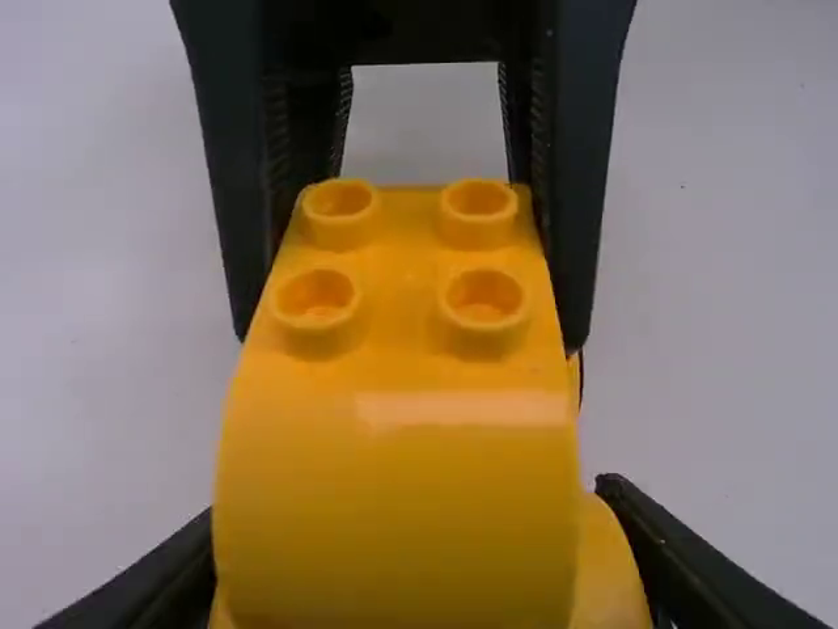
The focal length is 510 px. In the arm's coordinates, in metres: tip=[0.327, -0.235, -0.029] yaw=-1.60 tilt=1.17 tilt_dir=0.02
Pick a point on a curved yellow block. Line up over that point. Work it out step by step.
Curved yellow block: pixel (458, 413)
Going straight down, the gripper lands at: (432, 505)
Gap right in the picture ≈ 0.008 m
Gap up in the picture ≈ -0.011 m, after correcting for the viewing angle (in raw pixels, the point is above the landing spot)
Picture right, in the arm's axes = (cos(yaw), sin(yaw)) = (cos(-1.60), sin(-1.60)) = (-0.029, -1.000)
Picture up, in the arm's axes = (-sin(yaw), cos(yaw)) = (1.000, -0.029)
Move = gap right × picture right + gap up × picture up = 0.008 × (-0.029, -1.000) + (-0.011) × (1.000, -0.029) = (-0.011, -0.008) m
Target = tip + move = (0.327, -0.235) + (-0.011, -0.008) = (0.316, -0.243) m
Distance to move = √((-0.011)² + (-0.008)²) = 0.014 m
Already lined up (within 0.02 m)? 0.014 < 0.02, so yes
